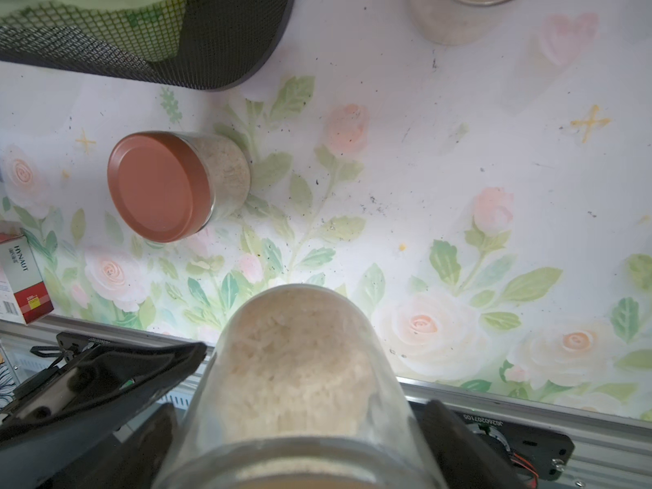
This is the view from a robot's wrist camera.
Relative to the point at x=27, y=462, the point at x=144, y=23 is further back by 7 cm.
Of the point at x=392, y=70 and the point at x=401, y=216, the one nearer the lens is the point at x=392, y=70.
Seen from the camera, of the point at x=401, y=62 and the point at x=380, y=208 the further one is the point at x=380, y=208.
Relative to the camera, the point at x=576, y=164 sits at a depth of 27 cm.
Straight-line distance, the point at x=144, y=23 to the point at x=380, y=208: 24 cm.
